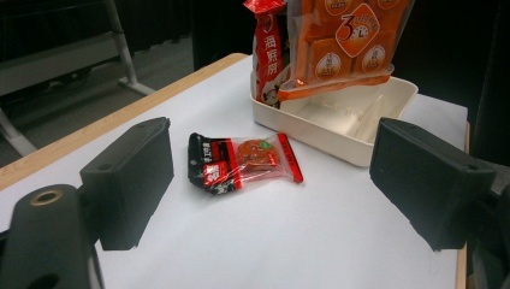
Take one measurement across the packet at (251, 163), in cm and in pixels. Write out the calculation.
Actual size ≈ 15.3 cm
Endpoints: (188, 163), (297, 163)
Apparent size = 297 - 188 = 109 px
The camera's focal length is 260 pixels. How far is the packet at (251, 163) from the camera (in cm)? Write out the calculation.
Depth = focal length × actual size / apparent size = 260 × 15.3 / 109 = 36.5 cm
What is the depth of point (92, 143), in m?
0.413
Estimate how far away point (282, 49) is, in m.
0.399
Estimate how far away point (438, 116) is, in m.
0.500
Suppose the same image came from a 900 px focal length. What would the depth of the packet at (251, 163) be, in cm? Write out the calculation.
Depth = focal length × actual size / apparent size = 900 × 15.3 / 109 = 126.3 cm
